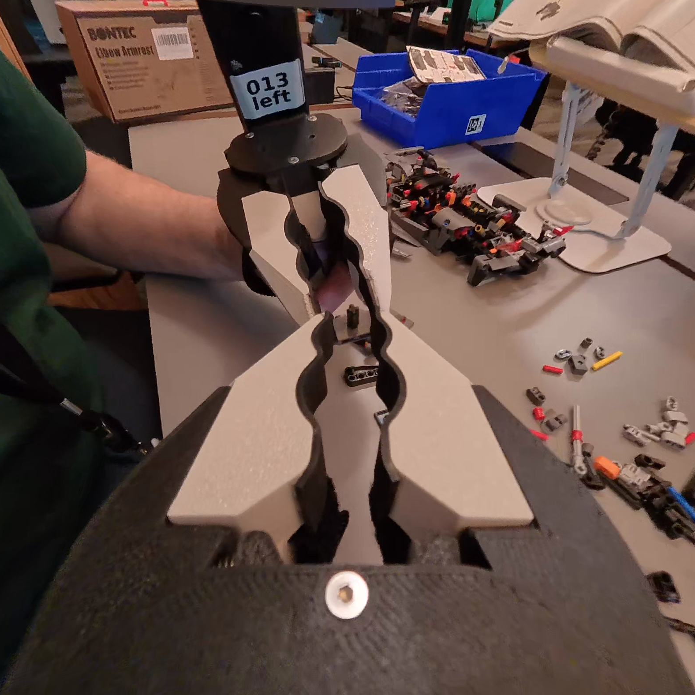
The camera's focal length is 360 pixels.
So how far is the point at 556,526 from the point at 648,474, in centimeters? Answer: 25.9 cm
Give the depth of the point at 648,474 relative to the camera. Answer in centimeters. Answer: 24.5 cm
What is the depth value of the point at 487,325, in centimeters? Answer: 34.8 cm
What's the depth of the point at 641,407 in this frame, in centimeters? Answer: 29.0 cm
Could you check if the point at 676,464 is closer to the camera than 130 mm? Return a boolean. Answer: False
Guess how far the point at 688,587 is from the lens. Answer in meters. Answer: 0.206 m
